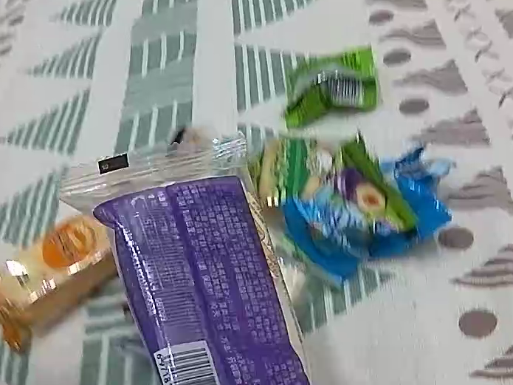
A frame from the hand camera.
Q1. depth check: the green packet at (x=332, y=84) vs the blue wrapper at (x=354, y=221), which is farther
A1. the green packet

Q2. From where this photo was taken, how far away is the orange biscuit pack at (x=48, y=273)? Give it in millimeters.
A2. 269 millimeters

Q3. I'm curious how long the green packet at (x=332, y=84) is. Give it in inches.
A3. 2.2 inches

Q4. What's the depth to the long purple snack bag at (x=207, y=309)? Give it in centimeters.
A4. 12.7 centimeters

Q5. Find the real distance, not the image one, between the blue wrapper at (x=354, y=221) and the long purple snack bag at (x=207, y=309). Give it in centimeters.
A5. 12.6 centimeters

